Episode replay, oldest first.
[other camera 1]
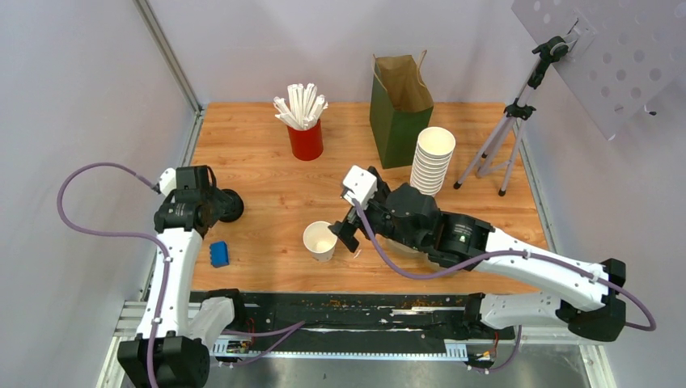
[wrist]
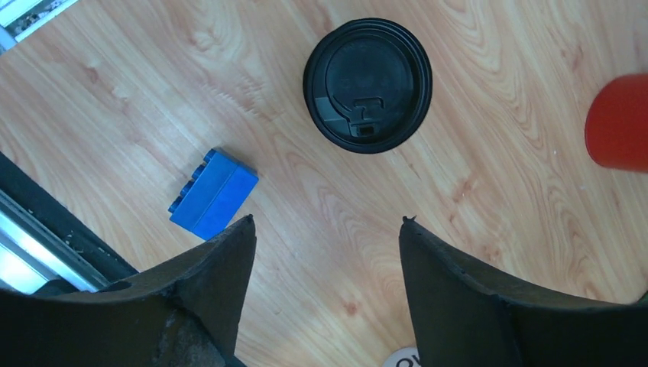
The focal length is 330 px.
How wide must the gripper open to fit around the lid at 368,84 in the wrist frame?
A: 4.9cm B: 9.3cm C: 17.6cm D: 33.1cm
B
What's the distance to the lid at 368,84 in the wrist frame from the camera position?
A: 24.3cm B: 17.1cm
A
